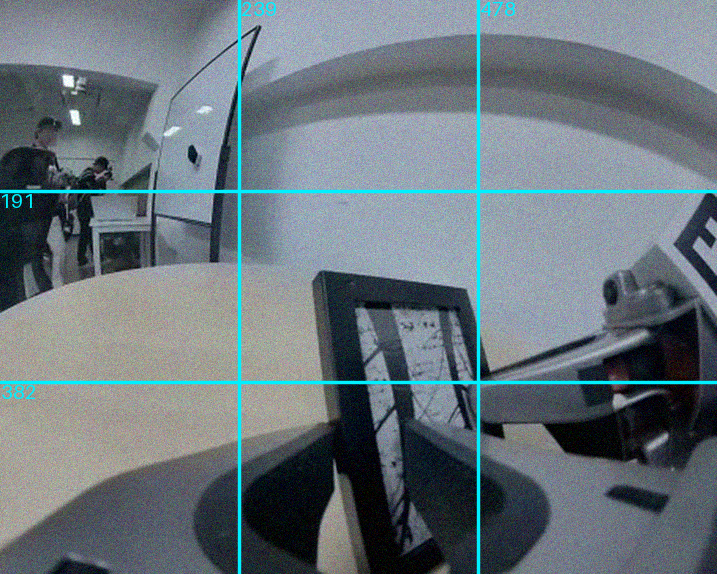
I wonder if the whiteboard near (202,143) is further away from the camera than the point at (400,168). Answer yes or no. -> yes
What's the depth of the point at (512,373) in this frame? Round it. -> 11 centimeters
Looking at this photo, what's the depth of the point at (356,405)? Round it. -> 10 centimeters
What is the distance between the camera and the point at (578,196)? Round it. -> 47 centimeters
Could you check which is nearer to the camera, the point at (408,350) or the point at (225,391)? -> the point at (408,350)
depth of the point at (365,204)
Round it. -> 85 centimeters
